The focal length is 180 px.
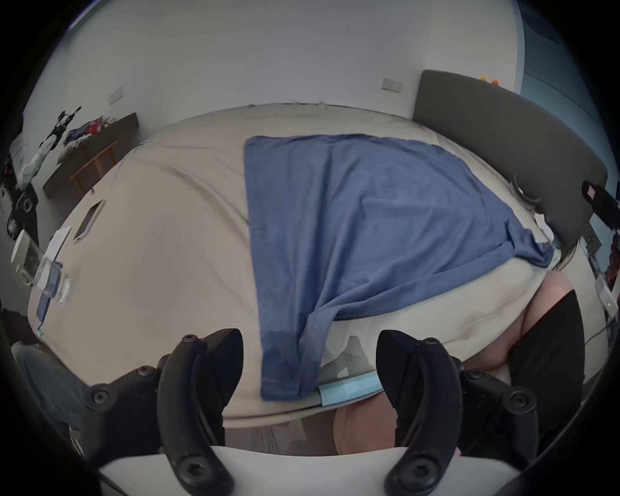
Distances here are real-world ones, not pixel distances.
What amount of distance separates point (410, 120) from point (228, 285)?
1.623m

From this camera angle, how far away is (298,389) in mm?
117

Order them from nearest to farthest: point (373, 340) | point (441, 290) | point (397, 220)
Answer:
point (373, 340)
point (441, 290)
point (397, 220)

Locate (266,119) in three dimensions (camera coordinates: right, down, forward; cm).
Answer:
(-18.4, -54.8, 63.8)

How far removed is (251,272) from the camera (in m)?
0.182

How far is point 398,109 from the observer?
43.62 inches

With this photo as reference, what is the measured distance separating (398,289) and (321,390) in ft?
0.385

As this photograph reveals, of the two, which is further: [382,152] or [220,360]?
[382,152]

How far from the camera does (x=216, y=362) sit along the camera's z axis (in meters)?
0.070

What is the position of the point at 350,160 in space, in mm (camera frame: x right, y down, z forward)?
(86, -190, 360)

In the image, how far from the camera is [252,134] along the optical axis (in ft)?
1.583

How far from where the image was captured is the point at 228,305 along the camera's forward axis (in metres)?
0.160

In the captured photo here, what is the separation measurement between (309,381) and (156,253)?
0.233m

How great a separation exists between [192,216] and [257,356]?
20.9 cm

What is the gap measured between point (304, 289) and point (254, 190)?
0.176 meters

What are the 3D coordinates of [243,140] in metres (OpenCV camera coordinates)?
(-0.190, -0.311, 0.446)

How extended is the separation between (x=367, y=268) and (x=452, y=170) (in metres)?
0.501

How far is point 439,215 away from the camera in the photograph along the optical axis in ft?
0.832

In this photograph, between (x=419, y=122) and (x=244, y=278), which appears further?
(x=419, y=122)

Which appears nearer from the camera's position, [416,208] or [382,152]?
[416,208]

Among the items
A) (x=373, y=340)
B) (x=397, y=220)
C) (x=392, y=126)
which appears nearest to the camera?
(x=373, y=340)

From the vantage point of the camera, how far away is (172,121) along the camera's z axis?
0.897 meters

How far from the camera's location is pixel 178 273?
173 mm
